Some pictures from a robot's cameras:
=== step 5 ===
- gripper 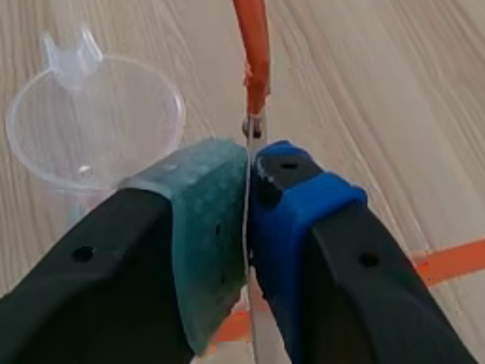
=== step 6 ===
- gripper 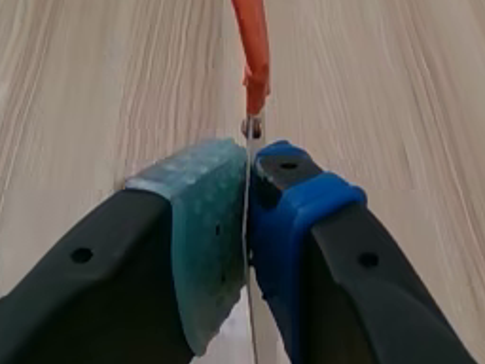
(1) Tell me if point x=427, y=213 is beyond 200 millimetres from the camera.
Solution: Yes
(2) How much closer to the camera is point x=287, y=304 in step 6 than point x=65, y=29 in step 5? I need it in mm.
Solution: 464 millimetres
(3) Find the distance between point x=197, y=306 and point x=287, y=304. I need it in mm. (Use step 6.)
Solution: 15 millimetres
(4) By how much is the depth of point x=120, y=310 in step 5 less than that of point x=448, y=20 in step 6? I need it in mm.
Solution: 613 millimetres
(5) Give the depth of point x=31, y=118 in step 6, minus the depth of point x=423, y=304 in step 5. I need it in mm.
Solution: 506 millimetres
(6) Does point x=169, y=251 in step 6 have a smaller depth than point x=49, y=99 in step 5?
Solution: Yes
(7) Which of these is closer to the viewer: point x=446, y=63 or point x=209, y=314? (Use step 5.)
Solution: Point x=209, y=314
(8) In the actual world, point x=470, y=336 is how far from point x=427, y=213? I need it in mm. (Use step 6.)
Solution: 104 millimetres
